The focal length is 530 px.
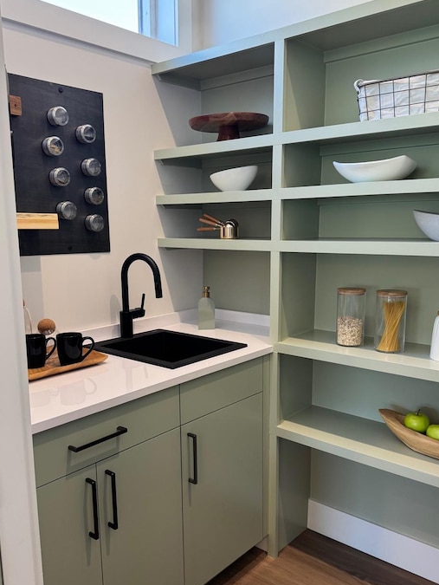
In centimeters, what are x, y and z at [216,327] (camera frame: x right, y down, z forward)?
(-1, 17, 251)

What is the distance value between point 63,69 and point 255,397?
148 cm

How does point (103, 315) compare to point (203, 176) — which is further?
point (203, 176)

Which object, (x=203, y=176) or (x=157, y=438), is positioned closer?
(x=157, y=438)

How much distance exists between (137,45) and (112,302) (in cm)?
110

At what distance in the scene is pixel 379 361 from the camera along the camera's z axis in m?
1.88

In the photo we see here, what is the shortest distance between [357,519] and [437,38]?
1950 mm

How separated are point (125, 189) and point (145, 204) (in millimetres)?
134

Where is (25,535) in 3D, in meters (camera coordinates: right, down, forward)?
(-0.38, 0.48, 1.01)

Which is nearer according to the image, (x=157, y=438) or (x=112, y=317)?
(x=157, y=438)

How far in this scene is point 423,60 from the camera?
1.99 m

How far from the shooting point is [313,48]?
216 cm

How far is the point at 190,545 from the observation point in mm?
1869

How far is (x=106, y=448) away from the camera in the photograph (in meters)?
1.55

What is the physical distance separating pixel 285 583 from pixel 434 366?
42.5 inches

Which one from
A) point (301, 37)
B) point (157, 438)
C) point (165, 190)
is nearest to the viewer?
point (157, 438)

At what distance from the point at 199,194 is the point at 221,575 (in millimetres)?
1597

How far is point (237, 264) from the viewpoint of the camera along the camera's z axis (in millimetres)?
2600

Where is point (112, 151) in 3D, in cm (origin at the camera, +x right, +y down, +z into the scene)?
(-45, -59, 226)

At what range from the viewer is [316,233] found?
91.7 inches

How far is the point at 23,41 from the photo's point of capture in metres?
1.94

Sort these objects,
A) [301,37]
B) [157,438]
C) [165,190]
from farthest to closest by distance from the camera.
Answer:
[165,190]
[301,37]
[157,438]

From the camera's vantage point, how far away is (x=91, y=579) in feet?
4.97
